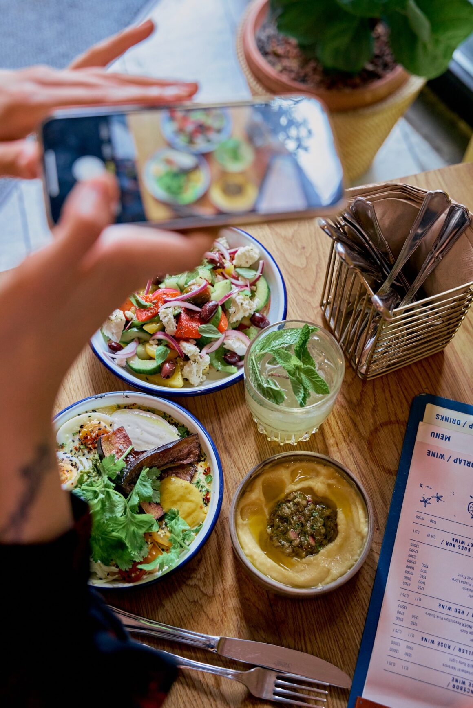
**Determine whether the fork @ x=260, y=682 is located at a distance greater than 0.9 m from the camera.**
no

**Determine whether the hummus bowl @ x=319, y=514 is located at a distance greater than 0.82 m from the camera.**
no

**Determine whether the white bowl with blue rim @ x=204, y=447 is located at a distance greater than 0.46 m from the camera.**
yes

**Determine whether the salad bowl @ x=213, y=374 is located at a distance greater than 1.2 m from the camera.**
no

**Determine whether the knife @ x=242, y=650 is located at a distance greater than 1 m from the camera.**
no

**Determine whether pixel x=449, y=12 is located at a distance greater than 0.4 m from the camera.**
yes

